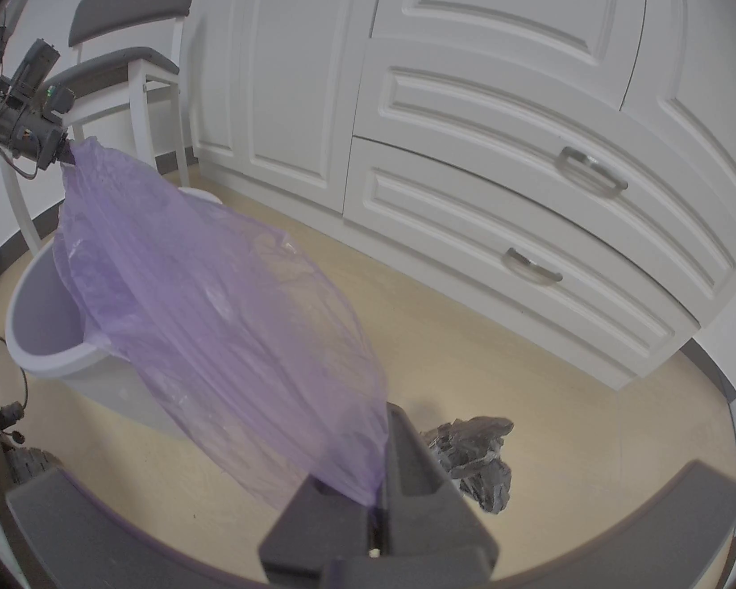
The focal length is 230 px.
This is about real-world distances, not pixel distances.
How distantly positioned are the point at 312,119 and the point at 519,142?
1.308 feet

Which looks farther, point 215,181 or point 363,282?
point 215,181

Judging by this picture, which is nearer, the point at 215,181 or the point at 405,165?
the point at 405,165

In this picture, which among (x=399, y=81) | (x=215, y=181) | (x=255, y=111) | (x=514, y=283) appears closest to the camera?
(x=399, y=81)

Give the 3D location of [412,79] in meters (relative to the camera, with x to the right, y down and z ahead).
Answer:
(0.068, -0.337, 0.274)

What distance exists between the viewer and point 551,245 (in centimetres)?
30.8

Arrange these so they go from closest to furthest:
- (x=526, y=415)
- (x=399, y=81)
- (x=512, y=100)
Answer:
1. (x=512, y=100)
2. (x=399, y=81)
3. (x=526, y=415)

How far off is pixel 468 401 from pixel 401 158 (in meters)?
0.424

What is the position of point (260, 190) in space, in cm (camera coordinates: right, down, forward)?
(-32.8, -31.6, 62.7)

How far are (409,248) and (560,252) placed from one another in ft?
0.938

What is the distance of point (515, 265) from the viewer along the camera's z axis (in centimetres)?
36.3

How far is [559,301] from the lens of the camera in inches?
13.65

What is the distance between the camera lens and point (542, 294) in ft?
1.185

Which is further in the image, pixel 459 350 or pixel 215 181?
pixel 215 181

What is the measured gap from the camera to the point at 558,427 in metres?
0.306

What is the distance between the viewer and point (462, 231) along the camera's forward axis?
388 mm

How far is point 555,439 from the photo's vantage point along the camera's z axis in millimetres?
289

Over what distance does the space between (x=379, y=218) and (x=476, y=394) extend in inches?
14.90

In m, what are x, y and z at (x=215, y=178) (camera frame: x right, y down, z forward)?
(-0.598, -0.446, 0.736)

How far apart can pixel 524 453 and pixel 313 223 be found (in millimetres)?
666

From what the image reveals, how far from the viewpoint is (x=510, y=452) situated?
27.4 centimetres

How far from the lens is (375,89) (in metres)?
0.311

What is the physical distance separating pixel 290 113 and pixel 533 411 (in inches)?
30.49
